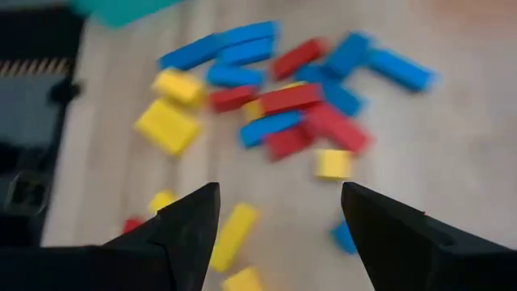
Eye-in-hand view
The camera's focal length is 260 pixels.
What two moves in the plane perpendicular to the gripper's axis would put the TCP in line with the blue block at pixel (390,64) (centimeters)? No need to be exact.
15 right, 4 up
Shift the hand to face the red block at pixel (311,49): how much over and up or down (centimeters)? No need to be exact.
6 right, 6 up
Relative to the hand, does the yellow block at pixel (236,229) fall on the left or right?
left
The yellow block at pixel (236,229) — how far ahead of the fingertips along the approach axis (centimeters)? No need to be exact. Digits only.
14
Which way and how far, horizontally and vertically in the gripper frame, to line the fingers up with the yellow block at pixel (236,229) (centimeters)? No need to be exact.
4 left, 13 down
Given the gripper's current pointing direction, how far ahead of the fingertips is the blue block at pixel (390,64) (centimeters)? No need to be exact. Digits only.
24
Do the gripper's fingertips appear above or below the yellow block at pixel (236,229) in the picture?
above
